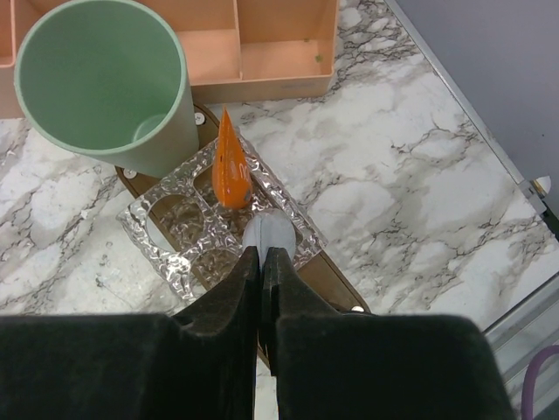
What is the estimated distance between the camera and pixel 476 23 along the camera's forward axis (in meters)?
0.339

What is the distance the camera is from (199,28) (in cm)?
31.5

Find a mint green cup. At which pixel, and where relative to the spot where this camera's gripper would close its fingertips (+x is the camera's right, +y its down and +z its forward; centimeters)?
[106,79], offset (-11.2, -10.8, 8.2)

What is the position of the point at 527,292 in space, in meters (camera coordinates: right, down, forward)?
(0.248, 0.081, 0.342)

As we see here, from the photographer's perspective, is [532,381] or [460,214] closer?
[532,381]

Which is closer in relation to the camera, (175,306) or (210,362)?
(210,362)

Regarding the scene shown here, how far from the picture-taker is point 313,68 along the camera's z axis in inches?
13.70

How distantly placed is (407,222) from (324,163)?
10.1cm

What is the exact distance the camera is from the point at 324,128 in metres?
0.344

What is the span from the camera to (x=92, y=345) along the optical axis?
0.033m

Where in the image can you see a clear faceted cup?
[175,229]

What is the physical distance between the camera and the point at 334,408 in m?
0.029

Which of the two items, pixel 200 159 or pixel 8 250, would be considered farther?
pixel 8 250

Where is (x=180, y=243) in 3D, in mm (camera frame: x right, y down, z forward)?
(-64, 20, 218)

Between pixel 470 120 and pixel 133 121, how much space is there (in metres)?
0.334

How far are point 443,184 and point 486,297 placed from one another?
0.392ft

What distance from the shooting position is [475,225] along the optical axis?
34.5cm

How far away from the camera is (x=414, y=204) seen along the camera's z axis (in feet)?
1.125

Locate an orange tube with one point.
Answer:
(229,167)

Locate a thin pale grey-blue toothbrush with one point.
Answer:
[272, 231]

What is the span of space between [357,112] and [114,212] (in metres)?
0.256
